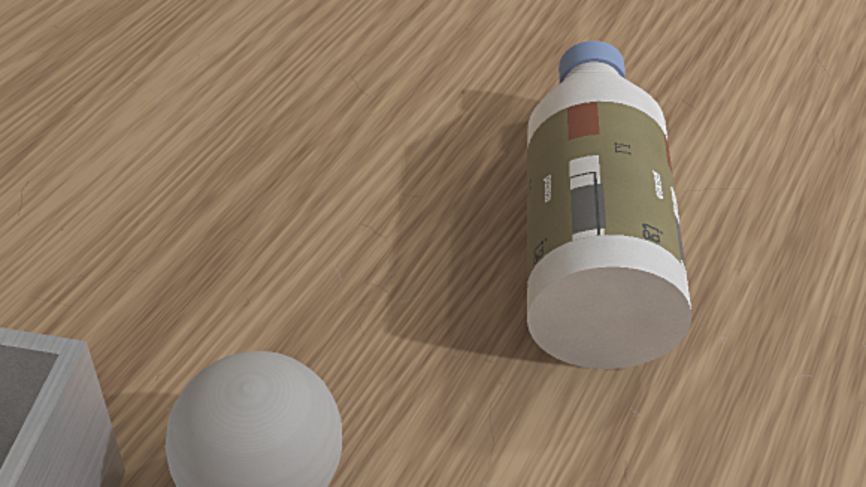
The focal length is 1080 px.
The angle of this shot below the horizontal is 48°.
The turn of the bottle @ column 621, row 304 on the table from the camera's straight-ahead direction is 1°.
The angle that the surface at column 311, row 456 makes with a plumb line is 28°.
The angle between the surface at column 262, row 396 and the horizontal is 10°.
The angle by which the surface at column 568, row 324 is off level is 90°.
